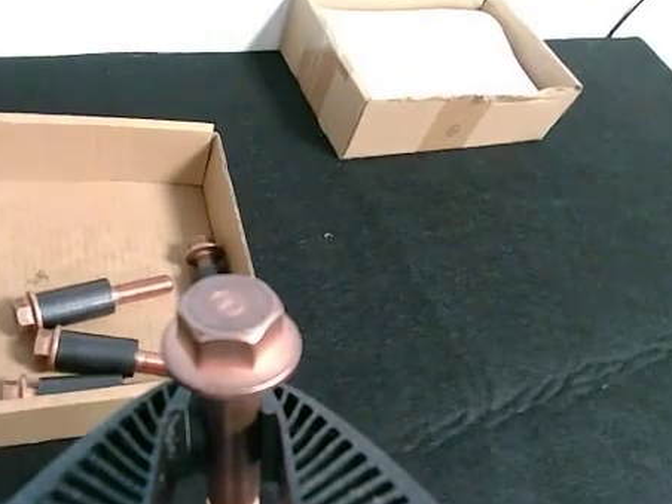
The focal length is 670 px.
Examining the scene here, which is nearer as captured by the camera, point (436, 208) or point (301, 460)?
point (301, 460)

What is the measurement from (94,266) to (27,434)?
8.9 cm

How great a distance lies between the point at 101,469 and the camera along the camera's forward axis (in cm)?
9.5

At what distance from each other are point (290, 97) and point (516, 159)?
17.0 cm

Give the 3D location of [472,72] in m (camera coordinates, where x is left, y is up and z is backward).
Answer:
(-0.089, 0.118, -0.459)

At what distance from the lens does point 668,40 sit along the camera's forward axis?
0.72 m

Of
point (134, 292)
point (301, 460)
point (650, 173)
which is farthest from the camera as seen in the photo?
point (650, 173)

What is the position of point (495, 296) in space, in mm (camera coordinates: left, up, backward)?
(-95, -27, -411)

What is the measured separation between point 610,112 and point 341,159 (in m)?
0.27

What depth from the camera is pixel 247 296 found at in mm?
107

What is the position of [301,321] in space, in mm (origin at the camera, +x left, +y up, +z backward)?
(18, -37, -353)

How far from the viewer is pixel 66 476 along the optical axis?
93 mm

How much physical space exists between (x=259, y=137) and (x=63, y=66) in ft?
0.40

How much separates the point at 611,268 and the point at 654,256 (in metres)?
0.04

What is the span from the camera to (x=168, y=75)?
42.5 cm

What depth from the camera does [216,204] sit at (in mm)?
347

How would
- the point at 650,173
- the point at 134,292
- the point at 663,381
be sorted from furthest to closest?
the point at 650,173 → the point at 663,381 → the point at 134,292

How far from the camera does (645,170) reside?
0.55 metres

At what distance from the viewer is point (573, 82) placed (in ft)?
1.60

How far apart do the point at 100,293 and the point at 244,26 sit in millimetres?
222

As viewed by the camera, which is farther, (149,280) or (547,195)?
(547,195)

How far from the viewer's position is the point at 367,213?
41.6 centimetres

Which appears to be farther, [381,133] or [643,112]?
[643,112]
